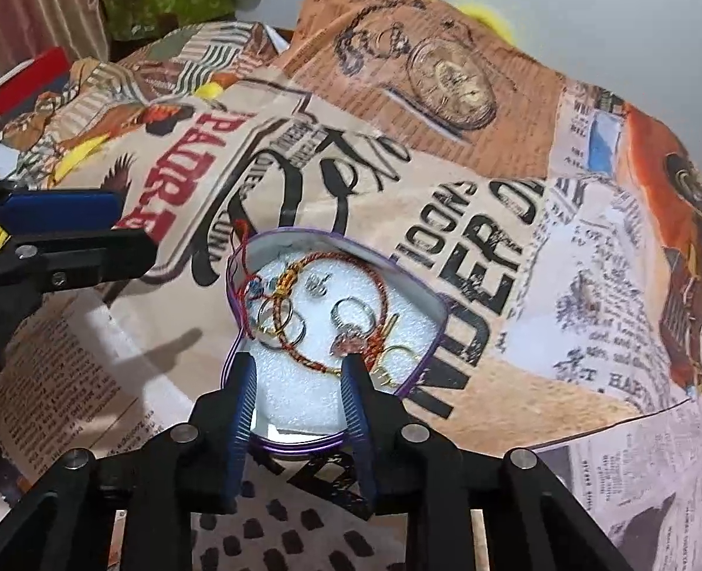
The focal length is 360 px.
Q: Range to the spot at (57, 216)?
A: about 10.6 cm
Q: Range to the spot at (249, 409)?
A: about 9.7 cm
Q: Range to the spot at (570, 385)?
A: about 15.6 cm
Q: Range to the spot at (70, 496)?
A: about 4.4 cm
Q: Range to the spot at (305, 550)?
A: about 9.9 cm
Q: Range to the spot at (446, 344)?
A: about 18.0 cm
